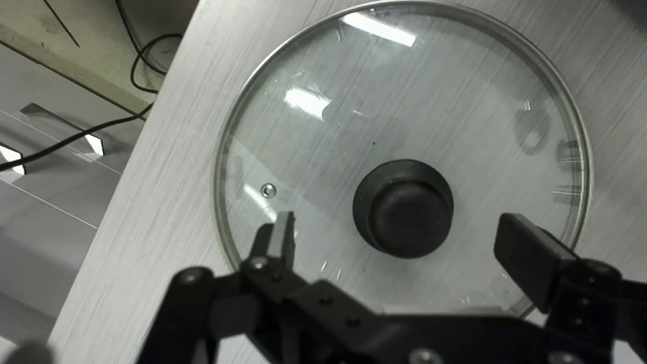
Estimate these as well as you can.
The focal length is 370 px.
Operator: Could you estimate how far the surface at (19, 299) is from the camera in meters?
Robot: Approximately 0.344 m.
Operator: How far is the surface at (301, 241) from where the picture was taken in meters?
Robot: Approximately 0.273 m.
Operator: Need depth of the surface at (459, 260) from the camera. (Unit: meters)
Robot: Approximately 0.273 m.
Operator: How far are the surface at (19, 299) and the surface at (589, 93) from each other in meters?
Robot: Approximately 0.495 m.
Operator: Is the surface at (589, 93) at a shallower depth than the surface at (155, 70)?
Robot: Yes.
